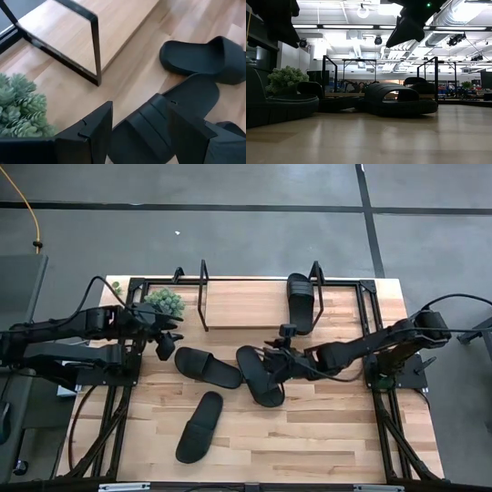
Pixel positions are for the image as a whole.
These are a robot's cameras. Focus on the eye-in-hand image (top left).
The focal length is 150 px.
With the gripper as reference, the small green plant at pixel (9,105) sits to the left.
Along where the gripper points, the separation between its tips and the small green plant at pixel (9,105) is 2.1 in.
